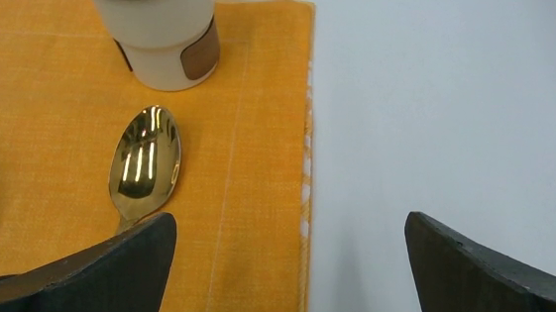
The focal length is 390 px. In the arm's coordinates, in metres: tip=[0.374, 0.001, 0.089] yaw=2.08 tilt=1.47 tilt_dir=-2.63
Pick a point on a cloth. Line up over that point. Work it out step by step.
Cloth: pixel (256, 158)
Spot straight below the gripper: (290, 283)
Error right in the image ~ -0.024 m
Error up in the image ~ 0.079 m
Image right, in the arm's axes = (cos(yaw), sin(yaw)) = (cos(2.08), sin(2.08)) = (-0.487, 0.873)
Image up, in the arm's axes = (-sin(yaw), cos(yaw)) = (-0.873, -0.487)
Move = error right * image right + error up * image up = -0.024 * (-0.487, 0.873) + 0.079 * (-0.873, -0.487) = (-0.057, -0.059) m
New position = tip + move = (0.374, 0.001) + (-0.057, -0.059) = (0.317, -0.058) m
Distance to move = sqrt((-0.057)**2 + (-0.059)**2) = 0.082 m
Lined up to begin with (within 0.02 m)? 0.082 >= 0.02, so no
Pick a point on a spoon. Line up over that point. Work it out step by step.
Spoon: pixel (145, 163)
Spot straight below the gripper: (290, 283)
Error right in the image ~ -0.084 m
Error up in the image ~ 0.059 m
Image right, in the arm's axes = (cos(yaw), sin(yaw)) = (cos(2.08), sin(2.08)) = (-0.487, 0.873)
Image up, in the arm's axes = (-sin(yaw), cos(yaw)) = (-0.873, -0.487)
Move = error right * image right + error up * image up = -0.084 * (-0.487, 0.873) + 0.059 * (-0.873, -0.487) = (-0.011, -0.102) m
New position = tip + move = (0.374, 0.001) + (-0.011, -0.102) = (0.363, -0.101) m
Distance to move = sqrt((-0.011)**2 + (-0.102)**2) = 0.103 m
Lined up to begin with (within 0.02 m)? 0.103 >= 0.02, so no
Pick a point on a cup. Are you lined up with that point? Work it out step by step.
Cup: pixel (152, 5)
Spot straight below the gripper: (290, 283)
Error right in the image ~ -0.079 m
Error up in the image ~ 0.129 m
Image right, in the arm's axes = (cos(yaw), sin(yaw)) = (cos(2.08), sin(2.08)) = (-0.487, 0.873)
Image up, in the arm's axes = (-sin(yaw), cos(yaw)) = (-0.873, -0.487)
Move = error right * image right + error up * image up = -0.079 * (-0.487, 0.873) + 0.129 * (-0.873, -0.487) = (-0.074, -0.132) m
New position = tip + move = (0.374, 0.001) + (-0.074, -0.132) = (0.300, -0.131) m
Distance to move = sqrt((-0.074)**2 + (-0.132)**2) = 0.151 m
Lined up (within 0.02 m)? 0.151 >= 0.02, so no
